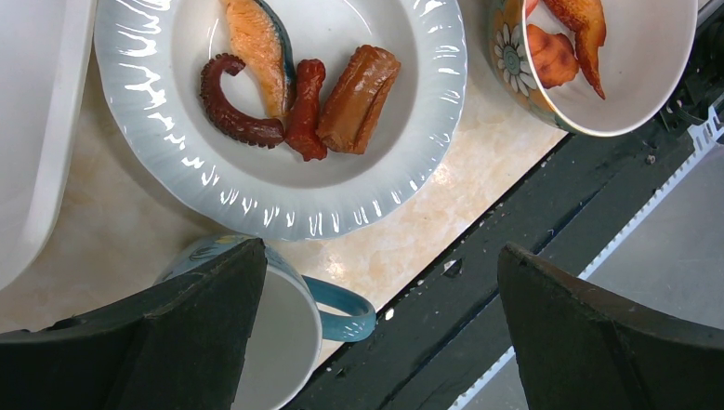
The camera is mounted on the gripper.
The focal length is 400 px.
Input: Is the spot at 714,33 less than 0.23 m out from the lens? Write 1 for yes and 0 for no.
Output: 0
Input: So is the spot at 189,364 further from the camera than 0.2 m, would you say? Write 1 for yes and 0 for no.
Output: 0
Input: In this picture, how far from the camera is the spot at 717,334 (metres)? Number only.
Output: 0.068
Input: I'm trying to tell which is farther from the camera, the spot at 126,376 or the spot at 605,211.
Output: spot at 605,211
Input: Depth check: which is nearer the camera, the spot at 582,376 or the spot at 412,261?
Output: spot at 582,376
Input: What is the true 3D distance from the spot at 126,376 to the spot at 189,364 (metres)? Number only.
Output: 0.023
